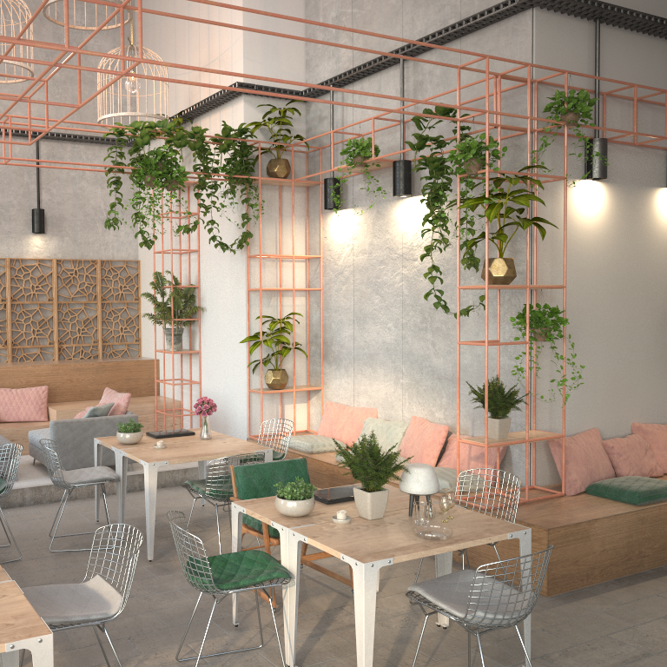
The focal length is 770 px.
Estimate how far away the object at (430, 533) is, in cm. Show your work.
Edge pixels: (413, 530), (453, 532)
True span: about 22.3 cm
Span in pixels = sqrt((453 - 413)^2 + (532 - 530)^2) = 40 px
Distance from the camera = focal length * true span / span in pixels = 770 * 22.3 / 40 = 429.3 cm
